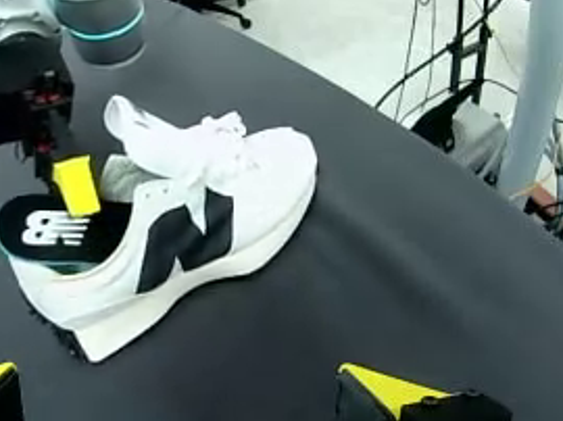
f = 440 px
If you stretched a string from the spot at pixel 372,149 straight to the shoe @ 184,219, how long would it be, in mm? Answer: 241 mm
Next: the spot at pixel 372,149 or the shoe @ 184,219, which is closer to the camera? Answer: the shoe @ 184,219
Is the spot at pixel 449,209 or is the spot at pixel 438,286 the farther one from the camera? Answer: the spot at pixel 449,209
